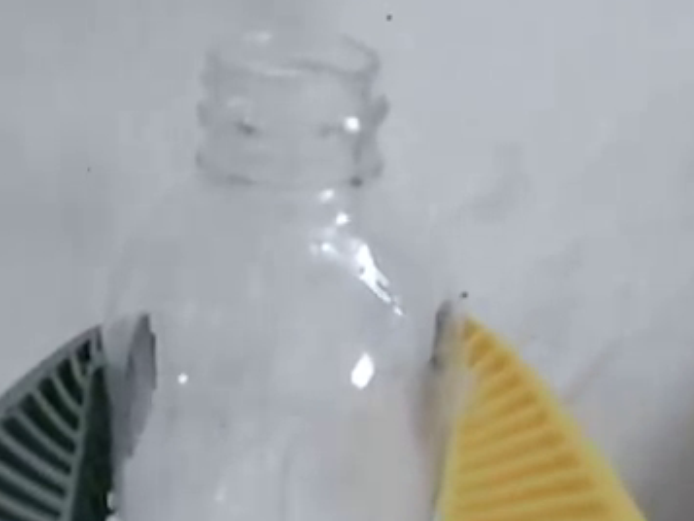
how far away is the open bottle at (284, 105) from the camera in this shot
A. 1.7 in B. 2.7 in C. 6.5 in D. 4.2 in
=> C
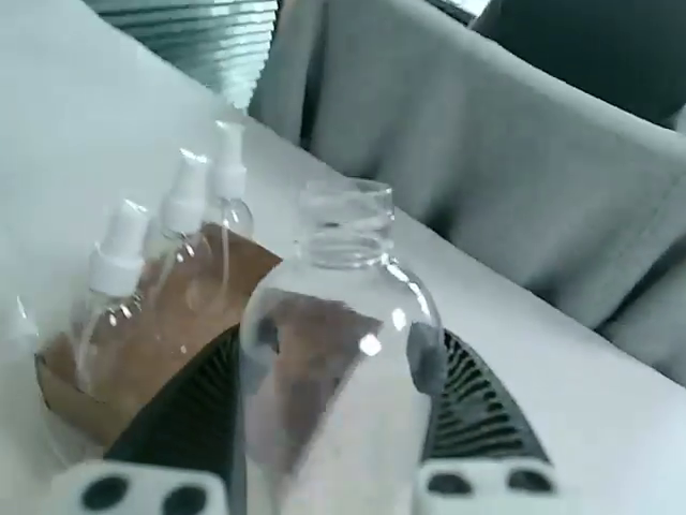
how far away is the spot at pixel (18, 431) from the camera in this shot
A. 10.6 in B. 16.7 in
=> A
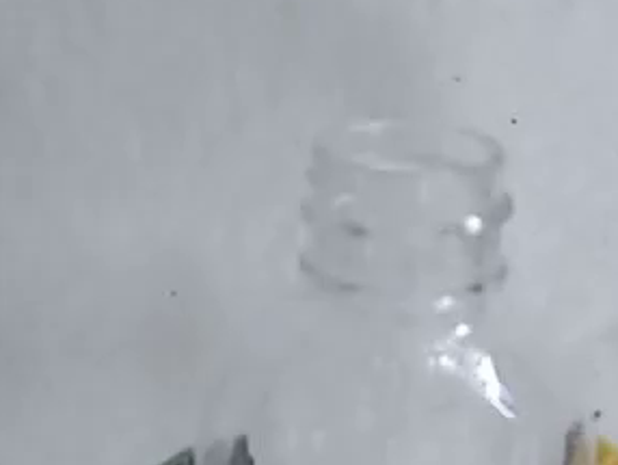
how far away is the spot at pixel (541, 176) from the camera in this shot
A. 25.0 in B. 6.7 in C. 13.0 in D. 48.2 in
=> B
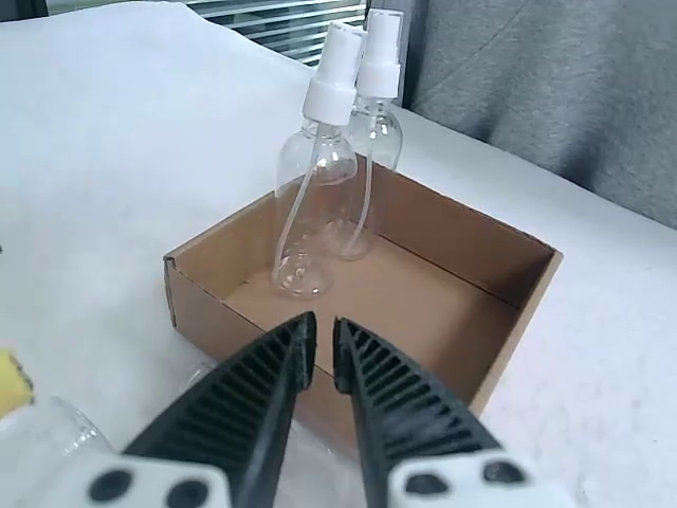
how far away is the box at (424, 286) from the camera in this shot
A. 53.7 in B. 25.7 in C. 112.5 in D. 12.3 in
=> D
